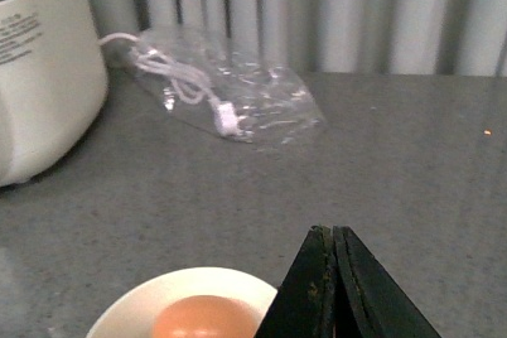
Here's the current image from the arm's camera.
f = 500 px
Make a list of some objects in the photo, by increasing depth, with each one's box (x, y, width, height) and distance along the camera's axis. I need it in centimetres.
clear plastic bag: [130, 26, 194, 120]; 52.9 cm
white power cord: [98, 33, 144, 103]; 53.6 cm

